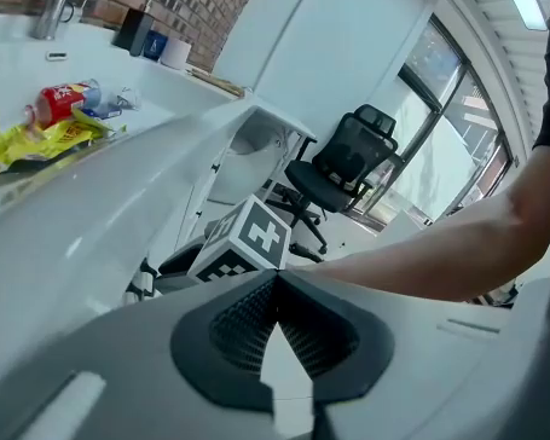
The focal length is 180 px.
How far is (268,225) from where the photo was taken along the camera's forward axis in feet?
0.620

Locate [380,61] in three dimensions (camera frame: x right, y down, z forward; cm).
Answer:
(90.5, -129.7, 103.8)

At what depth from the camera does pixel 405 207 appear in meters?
2.513

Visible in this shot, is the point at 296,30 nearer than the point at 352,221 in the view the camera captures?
Yes

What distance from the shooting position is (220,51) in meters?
1.025

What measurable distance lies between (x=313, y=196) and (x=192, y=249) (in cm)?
97.4

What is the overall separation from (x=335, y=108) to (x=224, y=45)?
1.070 meters

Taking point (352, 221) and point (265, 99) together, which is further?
point (352, 221)

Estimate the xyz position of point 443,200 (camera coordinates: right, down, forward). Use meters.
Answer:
(2.882, -0.215, 2.473)

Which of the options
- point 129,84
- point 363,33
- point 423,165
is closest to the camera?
point 129,84

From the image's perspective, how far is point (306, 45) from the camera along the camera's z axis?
3.285ft

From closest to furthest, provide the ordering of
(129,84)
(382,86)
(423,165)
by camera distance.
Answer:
(129,84) → (382,86) → (423,165)

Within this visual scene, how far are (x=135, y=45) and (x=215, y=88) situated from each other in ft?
0.909

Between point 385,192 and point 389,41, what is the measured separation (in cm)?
180.5

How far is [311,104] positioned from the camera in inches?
51.40

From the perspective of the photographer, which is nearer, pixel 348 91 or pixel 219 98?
pixel 219 98

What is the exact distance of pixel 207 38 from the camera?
0.736 metres

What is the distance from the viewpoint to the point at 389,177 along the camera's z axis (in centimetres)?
215.0

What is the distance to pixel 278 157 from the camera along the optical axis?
47.05 inches

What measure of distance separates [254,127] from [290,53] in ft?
2.214

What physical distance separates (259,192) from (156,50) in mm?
1186

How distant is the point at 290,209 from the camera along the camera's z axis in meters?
1.529

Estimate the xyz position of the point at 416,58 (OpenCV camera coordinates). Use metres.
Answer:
(1.591, -1.693, 1.198)
